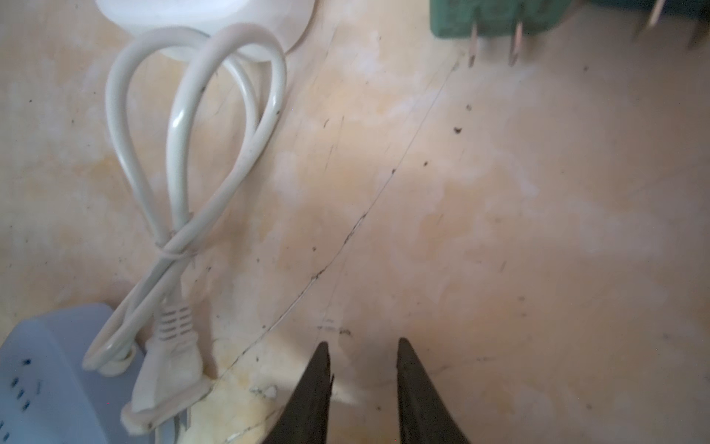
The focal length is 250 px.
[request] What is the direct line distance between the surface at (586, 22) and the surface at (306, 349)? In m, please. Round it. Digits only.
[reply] 0.15
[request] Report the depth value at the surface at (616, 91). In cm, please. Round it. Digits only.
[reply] 8
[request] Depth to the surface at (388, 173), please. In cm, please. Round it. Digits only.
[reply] 10
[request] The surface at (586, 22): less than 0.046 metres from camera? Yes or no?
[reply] No.
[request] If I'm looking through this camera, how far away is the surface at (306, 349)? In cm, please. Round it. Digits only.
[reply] 11
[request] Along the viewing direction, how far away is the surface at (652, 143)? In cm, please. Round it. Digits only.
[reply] 8
